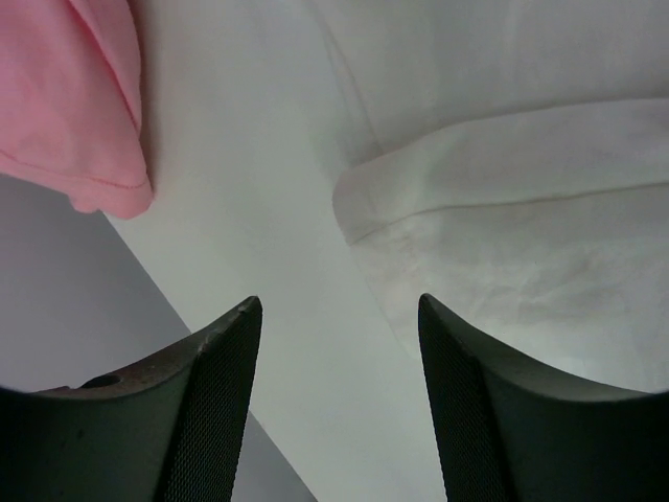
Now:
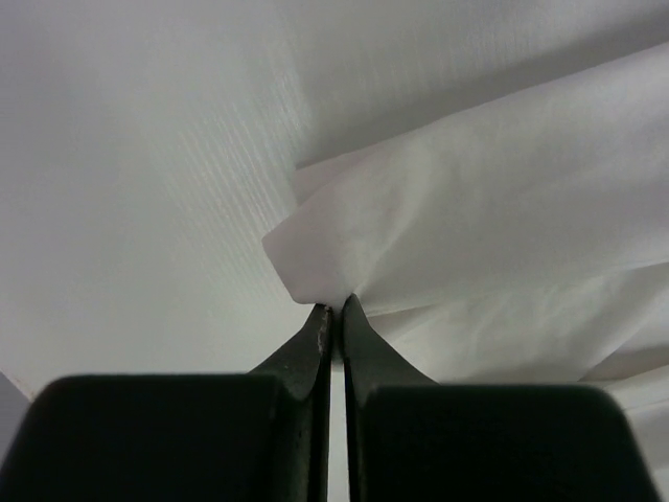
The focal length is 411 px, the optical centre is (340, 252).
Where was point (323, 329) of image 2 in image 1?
on the gripper
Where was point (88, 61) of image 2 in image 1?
[287, 200]
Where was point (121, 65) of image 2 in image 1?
[310, 204]
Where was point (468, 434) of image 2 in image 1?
on the gripper
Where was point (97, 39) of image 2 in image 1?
[293, 186]
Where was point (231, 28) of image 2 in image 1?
[396, 183]
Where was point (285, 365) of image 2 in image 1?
on the gripper
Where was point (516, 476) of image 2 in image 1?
on the gripper
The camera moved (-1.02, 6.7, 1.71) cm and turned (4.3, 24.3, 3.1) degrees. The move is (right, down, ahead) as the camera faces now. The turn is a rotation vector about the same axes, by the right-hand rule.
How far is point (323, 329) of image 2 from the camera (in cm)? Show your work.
Same point in image 1: it moves with the camera, so can't triangulate
Depth by eye ≈ 10.8 cm
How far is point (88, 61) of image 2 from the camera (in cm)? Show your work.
Same point in image 1: (287, 200)
Lens distortion: small
Without the rotation = (287, 200) rotated by (-4.3, -24.3, -3.1) degrees = (85, 234)
Shift in y = 234 − 61 = 173 px
Pixels from centre = 234 − 252 = -18 px
Depth = (focal length × move down − pixels from centre × move ahead) / shift = (411 × 6.7 − (-18) × 1.71) / 173 = (2753.7 − (-30.78)) / 173 = 2784.48 / 173 = 16.1 cm
